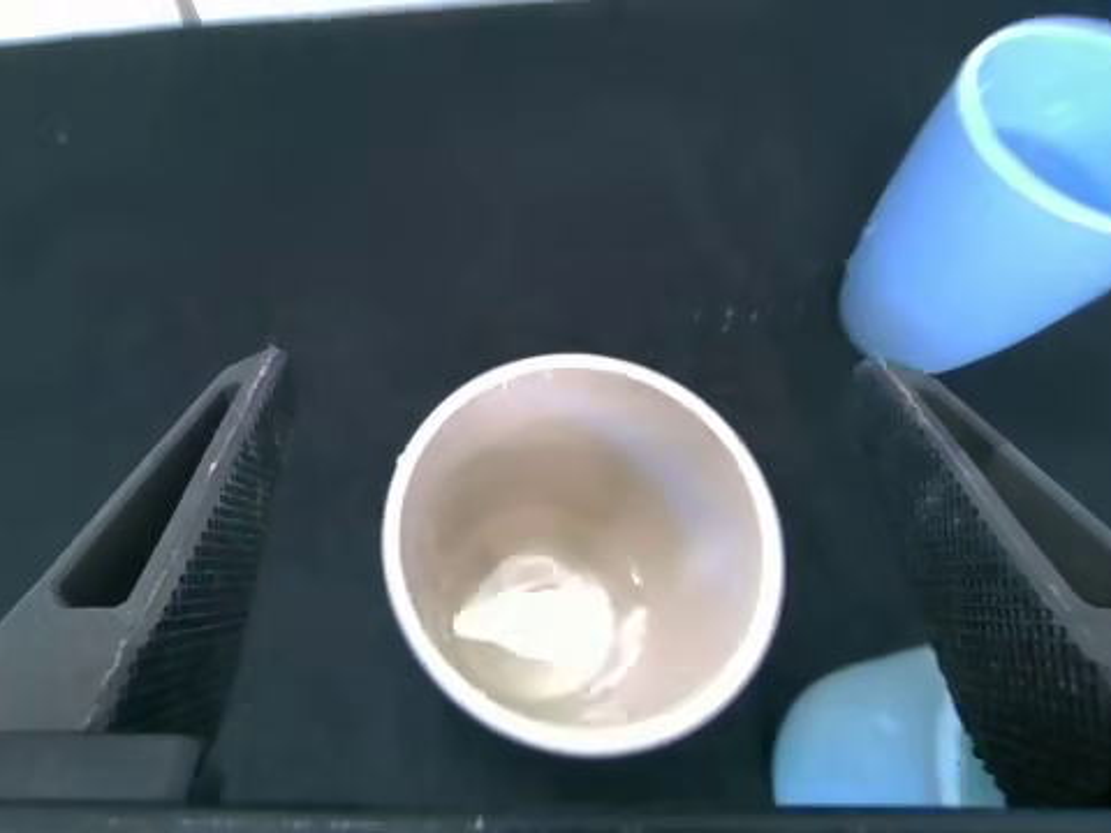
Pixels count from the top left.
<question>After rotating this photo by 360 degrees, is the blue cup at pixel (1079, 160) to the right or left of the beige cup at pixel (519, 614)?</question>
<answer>Right</answer>
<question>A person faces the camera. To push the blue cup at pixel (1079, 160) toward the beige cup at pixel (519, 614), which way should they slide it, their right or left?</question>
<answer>Right</answer>
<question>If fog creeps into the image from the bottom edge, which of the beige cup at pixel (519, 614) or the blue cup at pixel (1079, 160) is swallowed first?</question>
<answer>The beige cup</answer>
